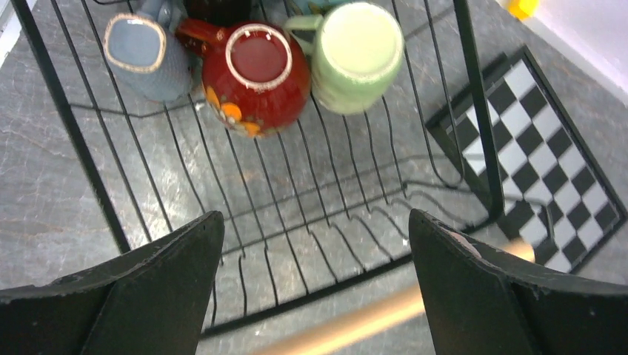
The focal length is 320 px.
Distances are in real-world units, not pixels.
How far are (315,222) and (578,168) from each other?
376mm

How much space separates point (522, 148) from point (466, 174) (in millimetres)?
79

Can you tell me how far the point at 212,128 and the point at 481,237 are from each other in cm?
39.8

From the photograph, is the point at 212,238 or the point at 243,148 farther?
the point at 243,148

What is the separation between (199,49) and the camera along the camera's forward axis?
0.312m

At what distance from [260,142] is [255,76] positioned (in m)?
0.119

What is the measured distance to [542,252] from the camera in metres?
0.444

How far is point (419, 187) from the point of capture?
1.426 ft

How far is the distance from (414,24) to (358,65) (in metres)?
0.190

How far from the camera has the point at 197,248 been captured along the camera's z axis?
11.6 cm

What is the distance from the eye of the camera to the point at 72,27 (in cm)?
33.2

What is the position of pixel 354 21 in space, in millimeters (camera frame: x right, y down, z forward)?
(31, -137, 278)

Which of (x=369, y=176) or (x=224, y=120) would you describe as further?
(x=369, y=176)

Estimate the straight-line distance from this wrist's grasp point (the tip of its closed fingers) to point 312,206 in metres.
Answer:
0.254

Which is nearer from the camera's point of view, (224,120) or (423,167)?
(224,120)

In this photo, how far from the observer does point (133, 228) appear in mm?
363

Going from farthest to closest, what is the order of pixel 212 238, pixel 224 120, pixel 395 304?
pixel 224 120
pixel 395 304
pixel 212 238

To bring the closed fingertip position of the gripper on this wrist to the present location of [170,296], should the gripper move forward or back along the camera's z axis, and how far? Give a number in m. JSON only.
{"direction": "back", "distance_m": 0.054}

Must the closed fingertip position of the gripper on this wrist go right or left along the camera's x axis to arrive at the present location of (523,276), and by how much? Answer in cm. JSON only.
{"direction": "right", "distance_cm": 4.9}

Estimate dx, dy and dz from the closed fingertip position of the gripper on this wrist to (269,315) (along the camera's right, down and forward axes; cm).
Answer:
(-3.6, 8.8, 9.9)

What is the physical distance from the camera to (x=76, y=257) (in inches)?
13.90

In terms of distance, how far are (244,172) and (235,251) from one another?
0.321 feet

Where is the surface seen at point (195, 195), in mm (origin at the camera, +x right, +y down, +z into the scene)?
(-145, 20, 373)

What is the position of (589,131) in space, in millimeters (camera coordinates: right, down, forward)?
(418, -73, 488)

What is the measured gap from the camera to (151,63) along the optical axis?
0.249 meters

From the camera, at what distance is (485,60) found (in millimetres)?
438

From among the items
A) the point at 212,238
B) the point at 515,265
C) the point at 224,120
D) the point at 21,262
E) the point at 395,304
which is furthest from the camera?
the point at 21,262
